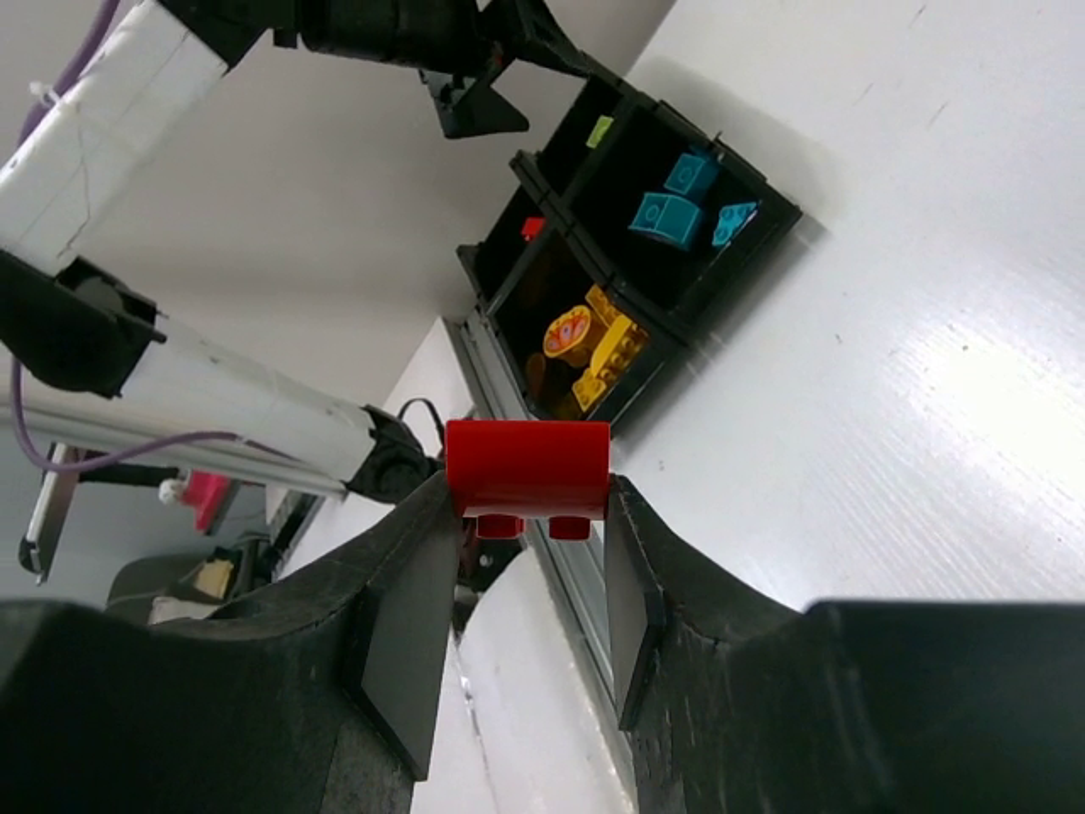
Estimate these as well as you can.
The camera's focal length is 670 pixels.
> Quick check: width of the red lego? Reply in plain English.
Looks like 20 mm.
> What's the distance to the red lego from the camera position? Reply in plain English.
Approximately 128 mm.
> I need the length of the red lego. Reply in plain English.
Best guess, 31 mm.
